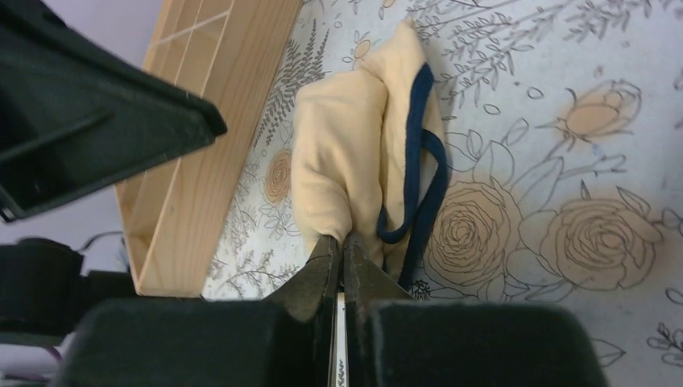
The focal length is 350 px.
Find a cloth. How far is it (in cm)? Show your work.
Position in the image: (368, 156)
Edges: (293, 149), (444, 149)
Apparent size = 444 - 293 = 151 px
Real size: about 6.3 cm
Distance from the camera = focal length * real size / apparent size = 350 * 6.3 / 151 = 14.6 cm
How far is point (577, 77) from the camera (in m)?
0.110
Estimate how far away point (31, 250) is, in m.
0.310
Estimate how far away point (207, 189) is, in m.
0.274
